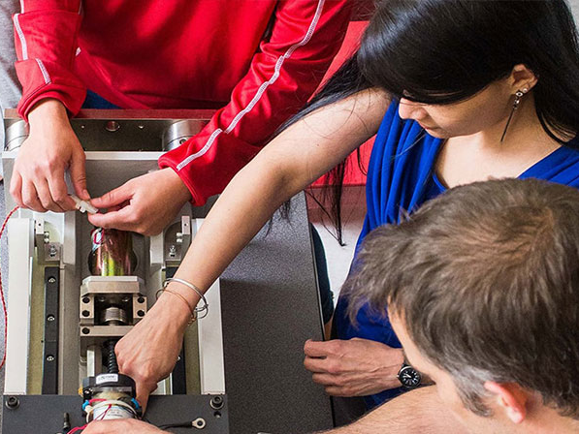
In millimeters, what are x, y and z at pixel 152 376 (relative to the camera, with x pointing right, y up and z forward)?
(-187, -218, 1151)

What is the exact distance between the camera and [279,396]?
1.34 meters

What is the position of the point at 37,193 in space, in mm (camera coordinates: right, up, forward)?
(-383, 36, 1287)

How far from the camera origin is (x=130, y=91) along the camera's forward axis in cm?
164

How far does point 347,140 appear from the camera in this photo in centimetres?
133

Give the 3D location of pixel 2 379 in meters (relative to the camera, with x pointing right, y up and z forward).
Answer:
(-0.45, -0.25, 1.33)

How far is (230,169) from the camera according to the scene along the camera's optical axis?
4.72 ft

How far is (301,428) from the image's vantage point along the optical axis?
130 centimetres

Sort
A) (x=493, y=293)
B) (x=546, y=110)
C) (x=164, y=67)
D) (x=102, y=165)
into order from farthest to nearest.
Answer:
(x=164, y=67) → (x=102, y=165) → (x=546, y=110) → (x=493, y=293)

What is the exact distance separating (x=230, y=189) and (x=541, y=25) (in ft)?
1.79

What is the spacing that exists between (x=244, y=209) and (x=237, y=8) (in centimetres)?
40

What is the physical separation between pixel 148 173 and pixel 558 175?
63cm

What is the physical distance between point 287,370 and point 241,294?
0.16 meters

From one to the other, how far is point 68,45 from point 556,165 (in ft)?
2.76

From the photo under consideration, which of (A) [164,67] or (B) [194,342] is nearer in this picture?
(B) [194,342]

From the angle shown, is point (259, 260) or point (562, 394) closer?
point (562, 394)

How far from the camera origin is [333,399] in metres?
1.40

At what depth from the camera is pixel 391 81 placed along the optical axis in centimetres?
105

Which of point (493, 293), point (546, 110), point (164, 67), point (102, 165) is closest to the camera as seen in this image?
point (493, 293)

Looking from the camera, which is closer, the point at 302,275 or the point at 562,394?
the point at 562,394

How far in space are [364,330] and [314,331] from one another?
85mm

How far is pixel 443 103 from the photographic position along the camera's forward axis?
104cm

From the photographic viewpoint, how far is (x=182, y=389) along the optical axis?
1178 mm
